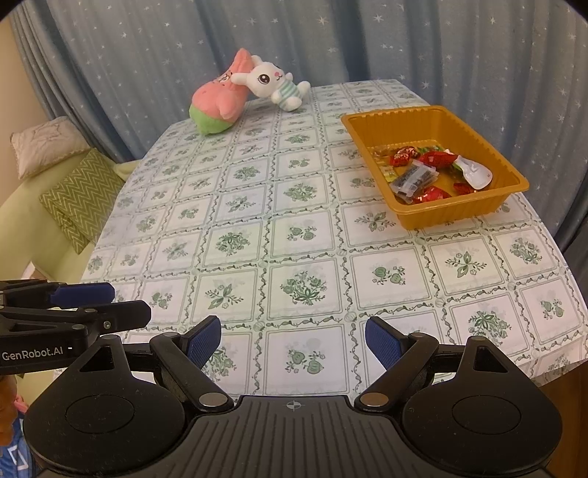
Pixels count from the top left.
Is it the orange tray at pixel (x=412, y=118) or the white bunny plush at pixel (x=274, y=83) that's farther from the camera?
the white bunny plush
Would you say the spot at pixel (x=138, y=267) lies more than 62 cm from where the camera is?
No
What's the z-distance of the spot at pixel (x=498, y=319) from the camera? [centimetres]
The camera is 23.4 cm from the spot at pixel (x=498, y=319).
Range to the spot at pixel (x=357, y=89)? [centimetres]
Looks like 69.6 cm.
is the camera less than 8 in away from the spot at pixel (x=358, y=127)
No
